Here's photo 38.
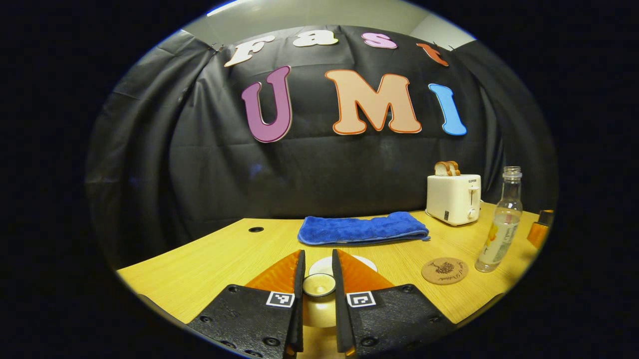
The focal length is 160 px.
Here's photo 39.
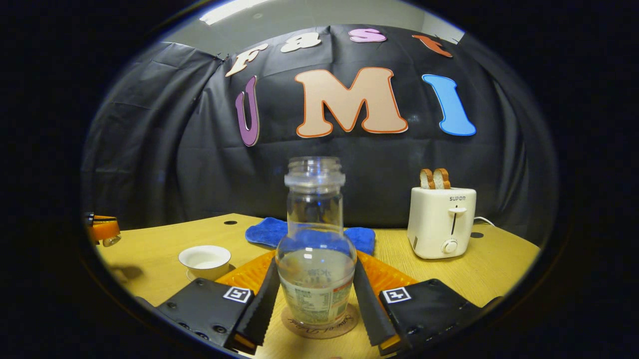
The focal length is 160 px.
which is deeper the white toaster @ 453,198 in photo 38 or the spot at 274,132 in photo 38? spot at 274,132 in photo 38
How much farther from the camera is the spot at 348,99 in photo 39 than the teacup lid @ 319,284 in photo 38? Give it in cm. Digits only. 42.1
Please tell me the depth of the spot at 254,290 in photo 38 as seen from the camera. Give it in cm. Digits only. 6.8
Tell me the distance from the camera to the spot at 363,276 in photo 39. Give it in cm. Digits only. 9.6
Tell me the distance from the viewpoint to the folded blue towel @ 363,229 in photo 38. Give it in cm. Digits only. 35.4
